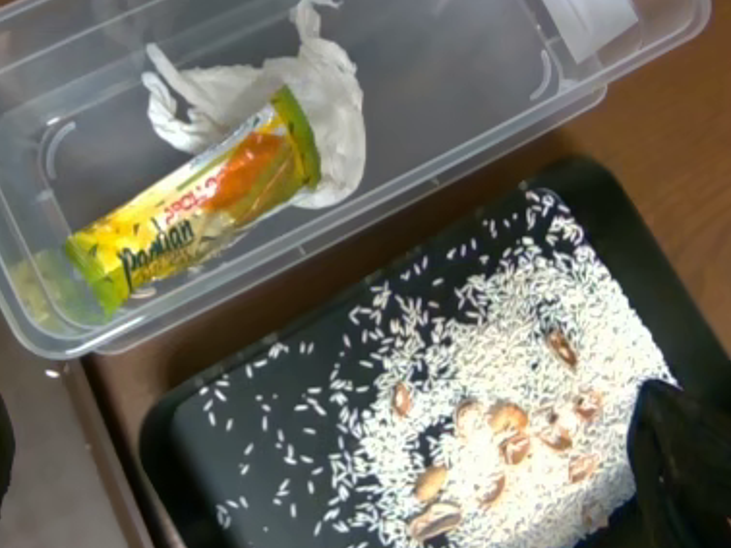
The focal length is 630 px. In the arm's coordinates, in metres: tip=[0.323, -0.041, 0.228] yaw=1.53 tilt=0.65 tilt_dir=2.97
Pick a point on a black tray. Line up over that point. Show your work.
Black tray: pixel (190, 461)
Where the gripper would land: (266, 375)
Error right in the picture ≈ -0.037 m
Error up in the picture ≈ -0.043 m
Picture right, in the arm's axes = (cos(yaw), sin(yaw)) = (cos(1.53), sin(1.53)) = (0.041, 0.999)
Picture up, in the arm's axes = (-sin(yaw), cos(yaw)) = (-0.999, 0.041)
Move = error right × picture right + error up × picture up = -0.037 × (0.041, 0.999) + (-0.043) × (-0.999, 0.041) = (0.041, -0.039) m
Goal = tip + move = (0.323, -0.041) + (0.041, -0.039) = (0.364, -0.080) m
Distance to move = √(0.041² + (-0.039)²) = 0.057 m
Lined up before moving (within 0.02 m)? 0.057 ≥ 0.02, so no
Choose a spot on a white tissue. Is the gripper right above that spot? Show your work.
White tissue: pixel (225, 90)
Where the gripper would land: (266, 375)
Error right in the picture ≈ -0.024 m
Error up in the picture ≈ 0.141 m
Picture right, in the arm's axes = (cos(yaw), sin(yaw)) = (cos(1.53), sin(1.53)) = (0.041, 0.999)
Picture up, in the arm's axes = (-sin(yaw), cos(yaw)) = (-0.999, 0.041)
Move = error right × picture right + error up × picture up = -0.024 × (0.041, 0.999) + 0.141 × (-0.999, 0.041) = (-0.142, -0.018) m
Goal = tip + move = (0.323, -0.041) + (-0.142, -0.018) = (0.181, -0.059) m
Distance to move = √((-0.142)² + (-0.018)²) = 0.143 m
Lined up (within 0.02 m)? 0.143 ≥ 0.02, so no
